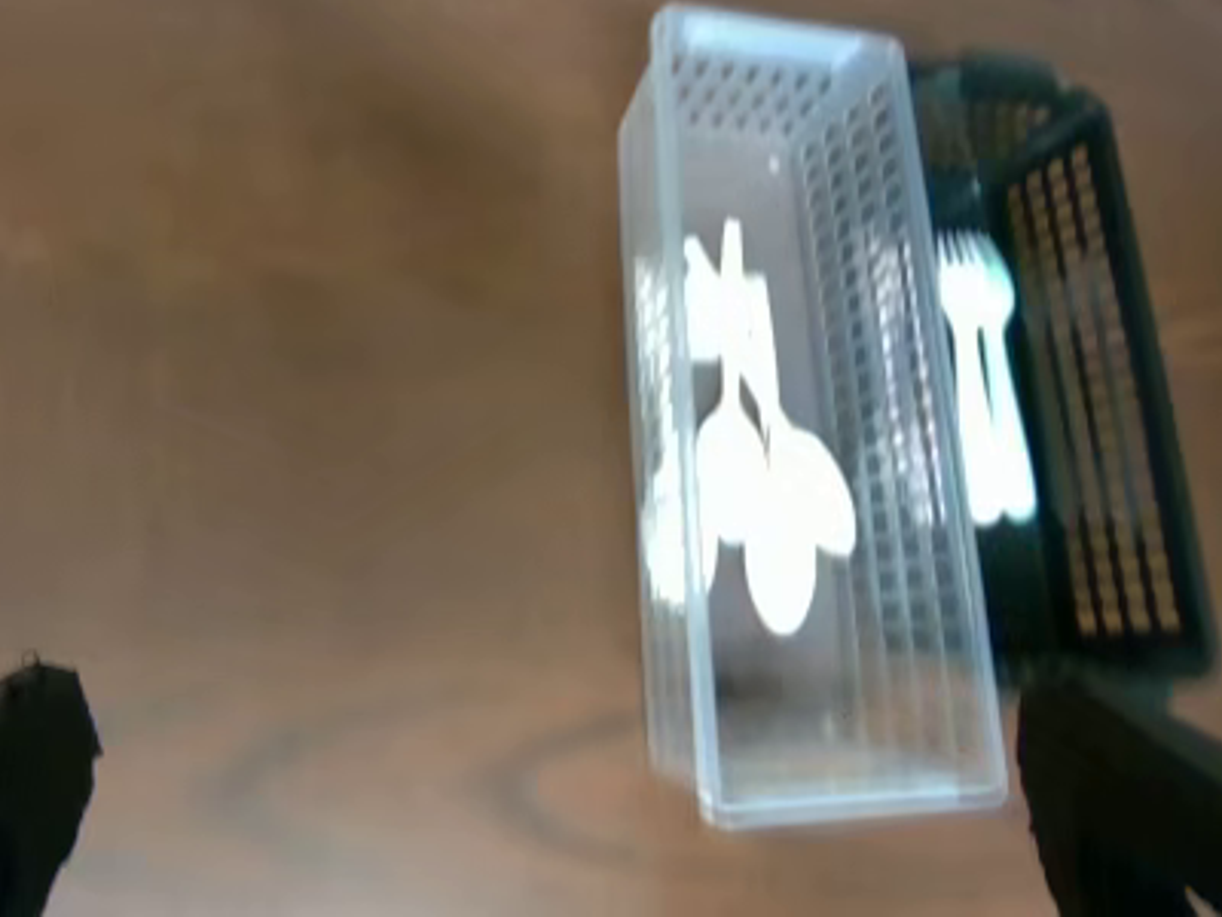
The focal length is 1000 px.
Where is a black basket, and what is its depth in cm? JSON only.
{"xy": [1098, 600], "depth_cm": 48.2}
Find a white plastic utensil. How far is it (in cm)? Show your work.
Location: (960, 276)
Opposite edges: (954, 233), (991, 524)
Size in the image = √((991 − 954)² + (524 − 233)²) = 293 px
True size ≈ 16.0 cm
Distance = focal length × true size / size in the image = 1000 × 16.0 / 293 = 54.6 cm
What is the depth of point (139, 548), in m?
0.410
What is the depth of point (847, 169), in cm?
49.9
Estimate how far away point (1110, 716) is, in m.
0.080
